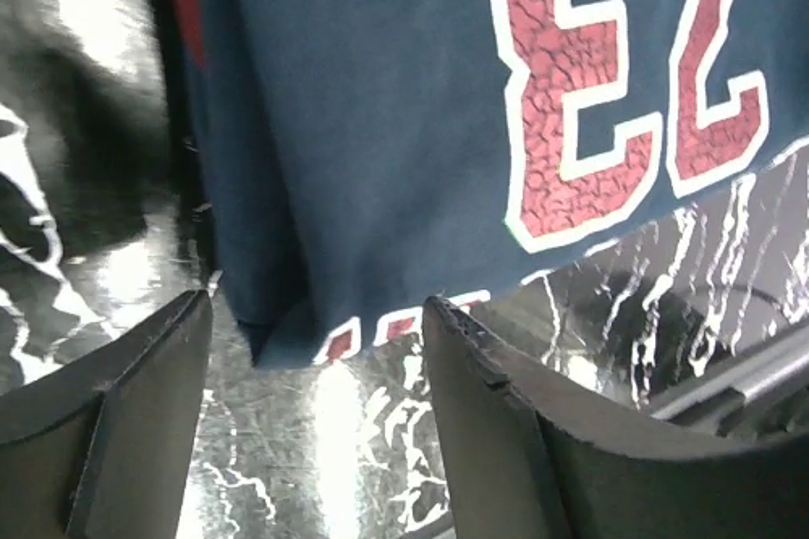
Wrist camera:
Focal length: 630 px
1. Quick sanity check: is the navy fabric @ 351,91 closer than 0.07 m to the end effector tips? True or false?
true
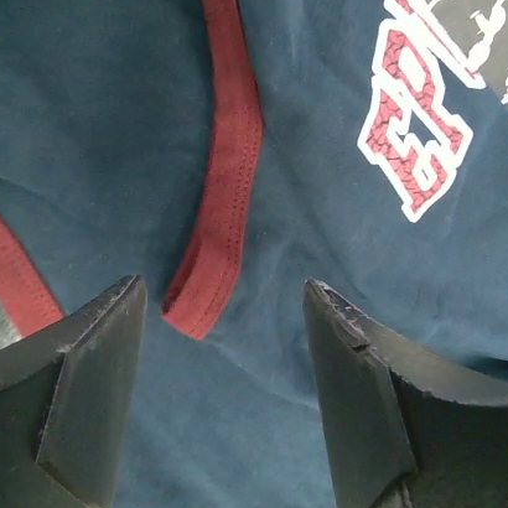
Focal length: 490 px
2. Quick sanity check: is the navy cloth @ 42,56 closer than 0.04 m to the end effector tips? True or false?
false
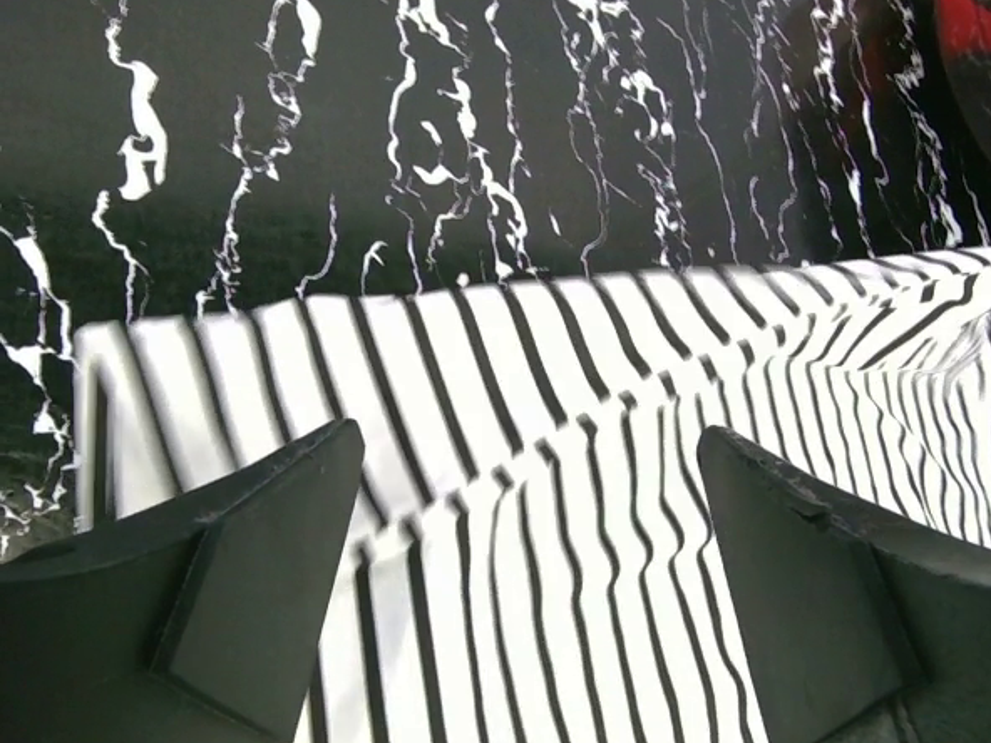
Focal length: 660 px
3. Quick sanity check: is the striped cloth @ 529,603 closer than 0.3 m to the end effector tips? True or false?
true
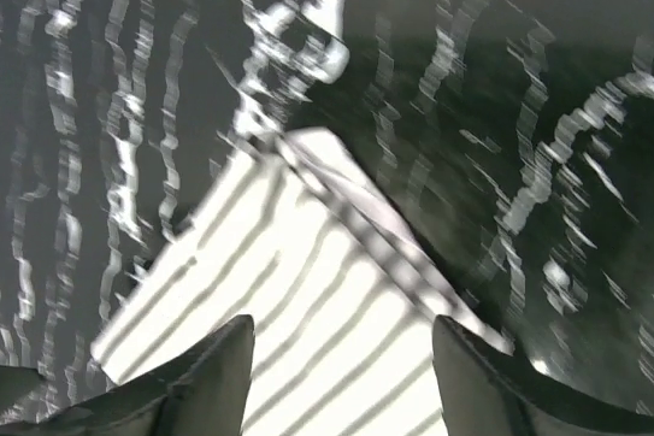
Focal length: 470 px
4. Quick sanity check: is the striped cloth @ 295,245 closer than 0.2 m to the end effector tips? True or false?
true
